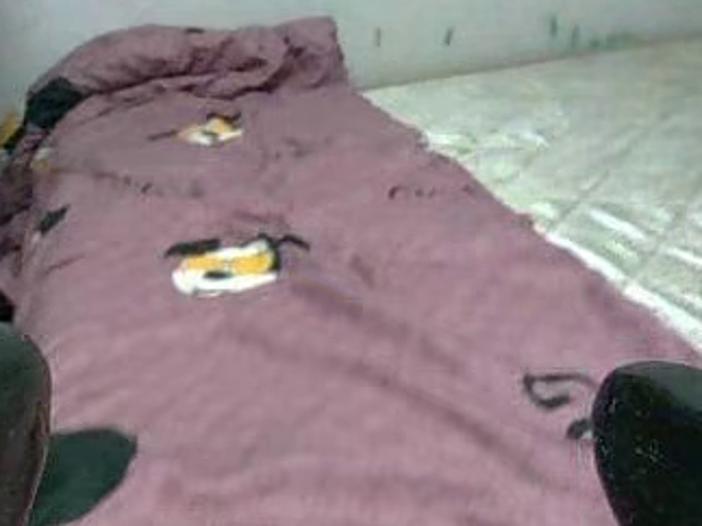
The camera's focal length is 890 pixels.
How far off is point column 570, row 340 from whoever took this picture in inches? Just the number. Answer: 22.1
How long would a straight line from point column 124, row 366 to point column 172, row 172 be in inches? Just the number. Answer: 17.8
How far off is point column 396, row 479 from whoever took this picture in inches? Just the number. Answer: 17.3
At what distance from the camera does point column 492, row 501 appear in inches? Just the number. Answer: 16.5
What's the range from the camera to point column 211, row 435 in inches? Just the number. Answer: 19.6
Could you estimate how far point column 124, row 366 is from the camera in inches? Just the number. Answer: 23.7
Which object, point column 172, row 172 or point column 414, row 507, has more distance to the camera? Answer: point column 172, row 172
